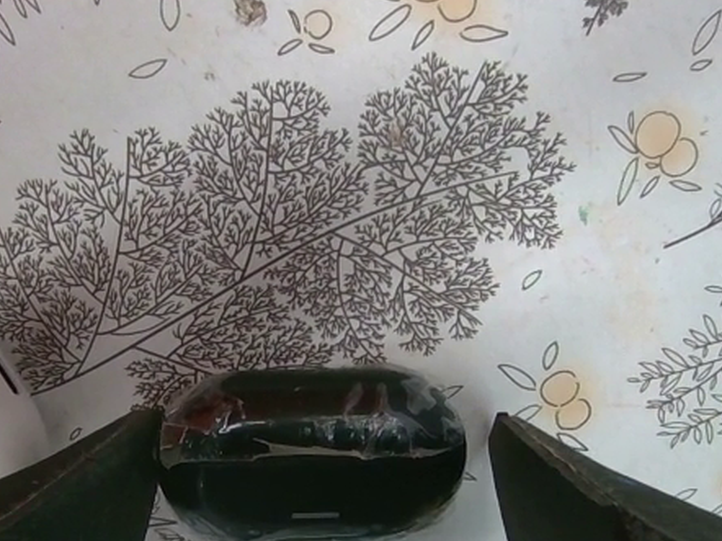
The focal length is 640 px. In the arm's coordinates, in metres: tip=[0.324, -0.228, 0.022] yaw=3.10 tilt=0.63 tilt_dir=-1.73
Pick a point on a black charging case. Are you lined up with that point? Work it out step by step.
Black charging case: at (273, 455)
Going straight down, the gripper lands at: (325, 428)
Error right in the picture ~ -0.012 m
Error up in the picture ~ 0.002 m
Picture right, in the arm's axes = (cos(yaw), sin(yaw)) = (cos(3.10), sin(3.10)) = (-0.999, 0.042)
Picture up, in the arm's axes = (-sin(yaw), cos(yaw)) = (-0.042, -0.999)
Move = error right * picture right + error up * picture up = -0.012 * (-0.999, 0.042) + 0.002 * (-0.042, -0.999) = (0.012, -0.003) m
Goal = tip + move = (0.324, -0.228) + (0.012, -0.003) = (0.336, -0.231) m
Length of the move = sqrt(0.012**2 + (-0.003)**2) = 0.012 m
Lined up (within 0.02 m)? 0.012 < 0.02, so yes
